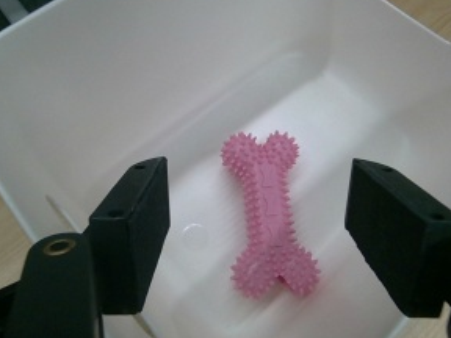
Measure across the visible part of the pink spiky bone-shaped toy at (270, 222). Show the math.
Physical size: about 9.6 cm
Endpoints: (264, 144), (276, 281)
Apparent size = sqrt((276 - 264)^2 + (281 - 144)^2) = 138 px
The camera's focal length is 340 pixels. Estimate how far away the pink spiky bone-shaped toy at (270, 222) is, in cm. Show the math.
Distance from the camera = focal length * physical size / apparent size = 340 * 9.6 / 138 = 23.7 cm
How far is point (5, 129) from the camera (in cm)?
14.8
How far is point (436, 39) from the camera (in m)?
0.229
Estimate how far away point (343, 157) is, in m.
0.284
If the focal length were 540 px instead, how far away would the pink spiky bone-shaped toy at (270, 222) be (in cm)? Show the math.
Distance from the camera = focal length * physical size / apparent size = 540 * 9.6 / 138 = 37.6 cm
